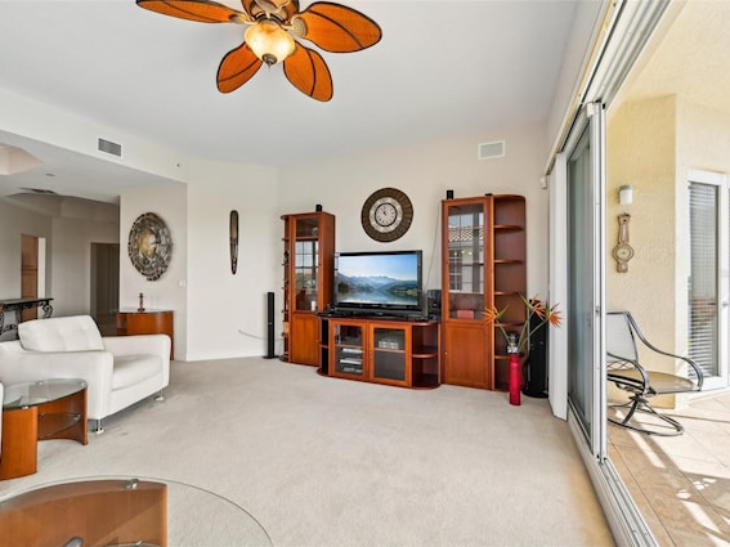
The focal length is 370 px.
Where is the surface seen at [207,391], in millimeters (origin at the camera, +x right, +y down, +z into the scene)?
(-1586, 1193, 3650)

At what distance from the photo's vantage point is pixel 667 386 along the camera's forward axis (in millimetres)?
2656

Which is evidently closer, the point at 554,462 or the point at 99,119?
the point at 554,462

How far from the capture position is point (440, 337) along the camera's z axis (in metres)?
4.02

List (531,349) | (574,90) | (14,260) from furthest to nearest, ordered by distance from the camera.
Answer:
(14,260)
(531,349)
(574,90)

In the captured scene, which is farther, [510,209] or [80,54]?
[510,209]

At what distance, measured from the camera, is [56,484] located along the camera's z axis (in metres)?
1.43

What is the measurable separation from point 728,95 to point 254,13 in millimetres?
3040

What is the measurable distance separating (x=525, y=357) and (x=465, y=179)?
206cm

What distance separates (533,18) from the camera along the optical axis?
91.1 inches

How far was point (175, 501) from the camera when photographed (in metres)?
1.46

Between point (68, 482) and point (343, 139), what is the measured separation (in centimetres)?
389

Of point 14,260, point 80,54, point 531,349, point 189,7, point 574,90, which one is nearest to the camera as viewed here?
point 189,7

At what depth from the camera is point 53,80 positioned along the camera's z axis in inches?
116

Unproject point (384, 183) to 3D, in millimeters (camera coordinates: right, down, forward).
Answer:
(239, -1147, 4682)

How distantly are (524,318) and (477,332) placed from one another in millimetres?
547

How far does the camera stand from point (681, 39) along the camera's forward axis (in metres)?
2.38

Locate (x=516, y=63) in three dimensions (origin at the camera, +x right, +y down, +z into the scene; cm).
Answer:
(114, -159, 281)

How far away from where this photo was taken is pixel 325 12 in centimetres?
188

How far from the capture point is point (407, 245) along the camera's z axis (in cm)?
452

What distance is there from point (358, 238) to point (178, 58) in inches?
108

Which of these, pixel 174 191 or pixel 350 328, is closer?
pixel 350 328

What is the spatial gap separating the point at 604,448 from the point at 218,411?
283 centimetres
